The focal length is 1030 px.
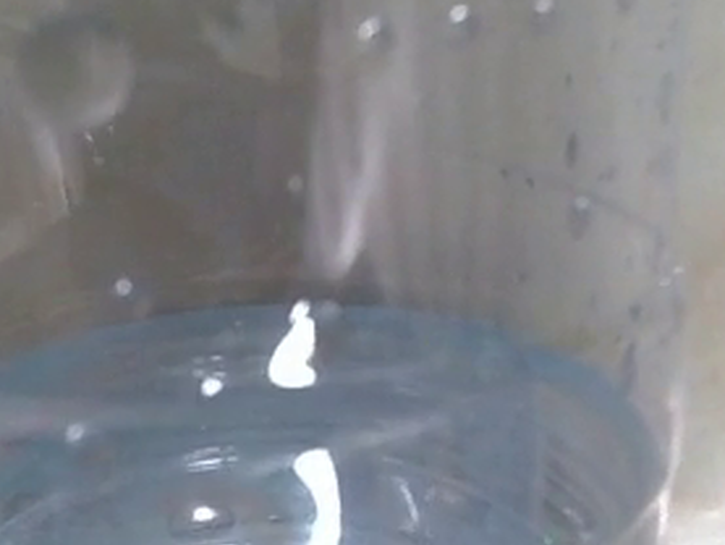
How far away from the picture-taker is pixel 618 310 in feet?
0.367

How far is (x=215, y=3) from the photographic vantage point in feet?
0.347

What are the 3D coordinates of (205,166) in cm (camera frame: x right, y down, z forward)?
(-1.7, -1.1, 10.9)

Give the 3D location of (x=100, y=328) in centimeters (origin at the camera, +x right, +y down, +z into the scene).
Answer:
(-2.9, 0.6, 11.2)

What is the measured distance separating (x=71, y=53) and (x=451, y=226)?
0.141 feet

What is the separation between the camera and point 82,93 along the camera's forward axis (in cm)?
10.8

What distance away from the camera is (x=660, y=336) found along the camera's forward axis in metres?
0.112

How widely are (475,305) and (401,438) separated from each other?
0.053ft

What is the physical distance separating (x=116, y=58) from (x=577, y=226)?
0.050 metres

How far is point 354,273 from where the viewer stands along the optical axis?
111mm

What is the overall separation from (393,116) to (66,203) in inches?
1.41

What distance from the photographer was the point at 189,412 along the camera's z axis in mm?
110

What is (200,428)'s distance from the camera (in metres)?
0.109

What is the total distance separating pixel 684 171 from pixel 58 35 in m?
0.065

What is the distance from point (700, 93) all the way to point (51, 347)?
7.2 centimetres

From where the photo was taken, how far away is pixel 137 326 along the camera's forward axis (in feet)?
0.366

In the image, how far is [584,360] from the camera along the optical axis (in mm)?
113

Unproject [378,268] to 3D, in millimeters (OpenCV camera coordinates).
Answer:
(1, 0, 111)
